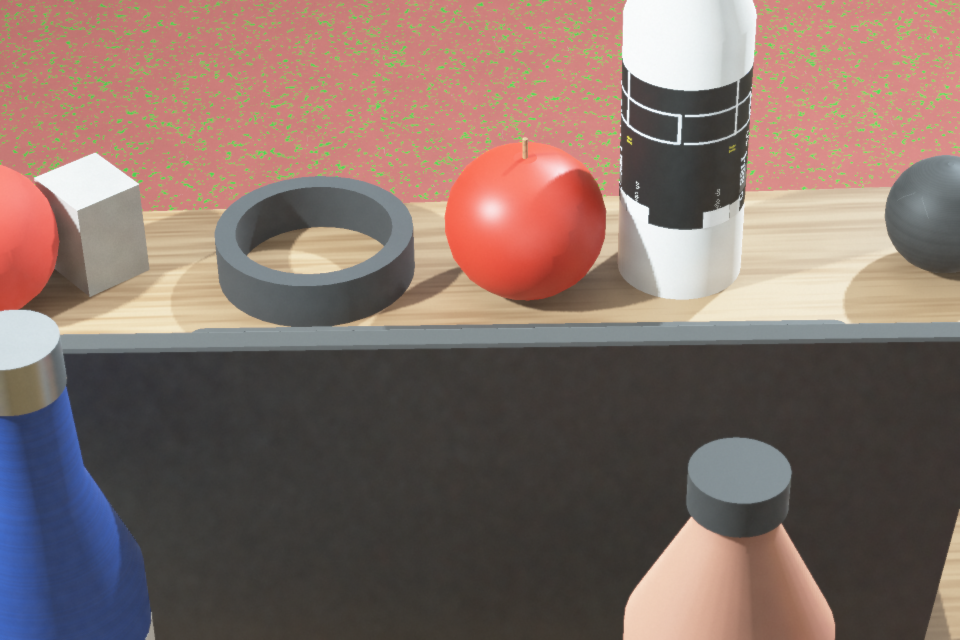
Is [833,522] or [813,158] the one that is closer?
[833,522]

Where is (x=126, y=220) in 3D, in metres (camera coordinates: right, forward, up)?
(-0.170, 1.068, 0.048)

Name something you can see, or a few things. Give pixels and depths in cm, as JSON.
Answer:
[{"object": "ball", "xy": [927, 214], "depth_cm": 104.4}]

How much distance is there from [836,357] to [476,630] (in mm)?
206

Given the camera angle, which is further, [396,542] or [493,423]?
[396,542]

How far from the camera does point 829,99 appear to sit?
2629 millimetres

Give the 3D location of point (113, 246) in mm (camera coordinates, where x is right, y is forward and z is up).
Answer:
(-176, 1070, 35)

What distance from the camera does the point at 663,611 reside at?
66.5 centimetres

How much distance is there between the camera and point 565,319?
105.3cm

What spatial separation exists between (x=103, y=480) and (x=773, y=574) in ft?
0.82

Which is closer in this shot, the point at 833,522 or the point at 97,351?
the point at 97,351

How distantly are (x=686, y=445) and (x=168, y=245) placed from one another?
0.42m

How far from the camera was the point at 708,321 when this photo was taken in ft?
3.38

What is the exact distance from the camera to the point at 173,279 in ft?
3.56

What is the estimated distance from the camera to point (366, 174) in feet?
8.24

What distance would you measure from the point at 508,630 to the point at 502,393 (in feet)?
0.49

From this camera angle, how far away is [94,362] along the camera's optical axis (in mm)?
722

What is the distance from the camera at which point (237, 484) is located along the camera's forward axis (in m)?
0.78
